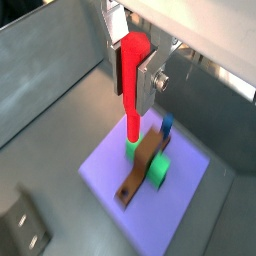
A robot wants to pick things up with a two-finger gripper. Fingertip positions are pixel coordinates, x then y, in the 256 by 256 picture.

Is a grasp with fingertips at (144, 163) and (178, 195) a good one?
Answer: No

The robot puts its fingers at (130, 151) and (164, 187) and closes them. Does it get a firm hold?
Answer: Yes

